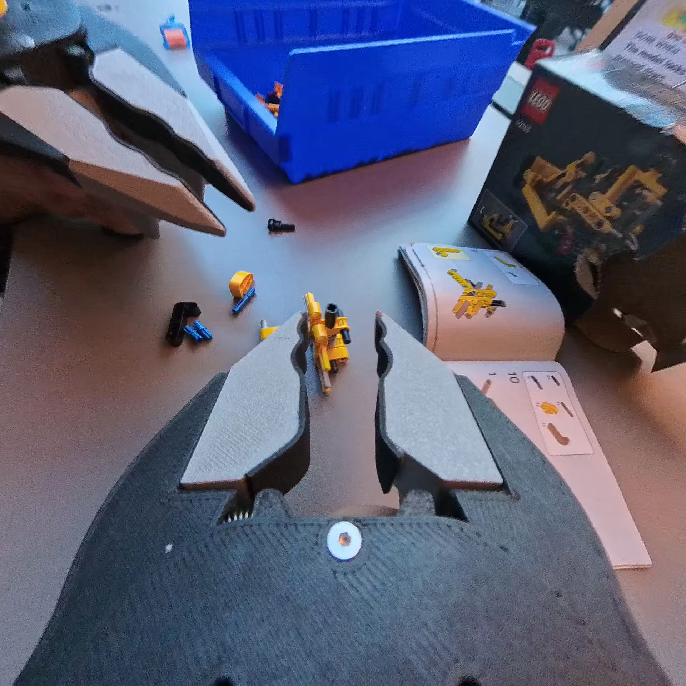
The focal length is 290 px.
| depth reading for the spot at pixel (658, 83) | 16.7 cm |
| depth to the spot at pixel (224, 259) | 23.4 cm |
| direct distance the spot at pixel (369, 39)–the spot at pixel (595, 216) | 41.8 cm |
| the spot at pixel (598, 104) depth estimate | 16.3 cm |
